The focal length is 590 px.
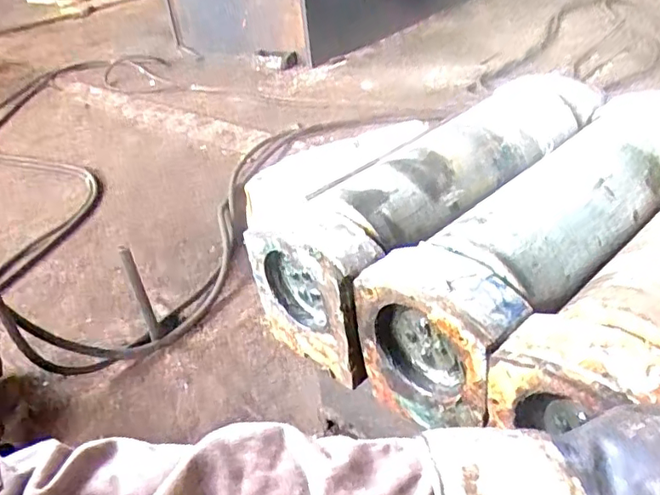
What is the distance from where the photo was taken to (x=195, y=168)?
1.59 meters

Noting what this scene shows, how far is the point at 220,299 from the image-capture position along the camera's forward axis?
1229 mm

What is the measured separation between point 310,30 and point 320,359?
1979 mm

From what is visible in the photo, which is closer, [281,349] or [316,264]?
[316,264]

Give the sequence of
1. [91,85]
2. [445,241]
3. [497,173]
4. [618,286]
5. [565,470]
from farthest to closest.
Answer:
[91,85] > [497,173] > [445,241] > [618,286] > [565,470]

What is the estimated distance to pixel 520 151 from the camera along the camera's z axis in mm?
747

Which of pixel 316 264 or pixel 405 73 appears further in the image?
pixel 405 73

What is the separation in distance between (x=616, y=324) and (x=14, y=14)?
1.93m

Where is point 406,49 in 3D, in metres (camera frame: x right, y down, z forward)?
(0.272, -0.707, 2.094)

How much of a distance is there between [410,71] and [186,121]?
77.3 cm

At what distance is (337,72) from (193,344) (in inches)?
44.47

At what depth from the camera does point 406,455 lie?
0.33m

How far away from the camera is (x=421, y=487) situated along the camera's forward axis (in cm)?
30.5

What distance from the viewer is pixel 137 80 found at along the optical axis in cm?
175.8

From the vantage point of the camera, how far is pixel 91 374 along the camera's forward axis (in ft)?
3.59

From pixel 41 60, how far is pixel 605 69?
6.327 ft

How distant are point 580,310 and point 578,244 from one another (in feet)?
0.38

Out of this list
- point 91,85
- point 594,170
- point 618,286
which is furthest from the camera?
point 91,85

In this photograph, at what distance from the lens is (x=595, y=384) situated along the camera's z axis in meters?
0.42

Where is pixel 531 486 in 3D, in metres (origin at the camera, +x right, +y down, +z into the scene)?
(0.104, 0.124, 0.304)

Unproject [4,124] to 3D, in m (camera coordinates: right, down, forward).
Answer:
(-0.925, -0.349, 1.656)

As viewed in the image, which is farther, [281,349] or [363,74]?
[363,74]

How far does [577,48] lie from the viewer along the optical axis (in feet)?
7.21
